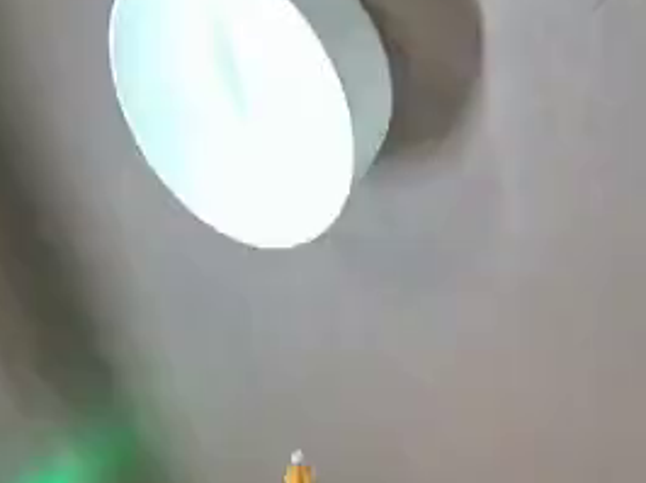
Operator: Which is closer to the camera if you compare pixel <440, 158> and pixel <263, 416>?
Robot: Pixel <440, 158>.
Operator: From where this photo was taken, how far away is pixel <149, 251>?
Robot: About 52.2cm.
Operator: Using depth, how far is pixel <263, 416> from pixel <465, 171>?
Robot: About 23.0cm.
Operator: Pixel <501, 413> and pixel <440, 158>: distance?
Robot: About 12.2cm.
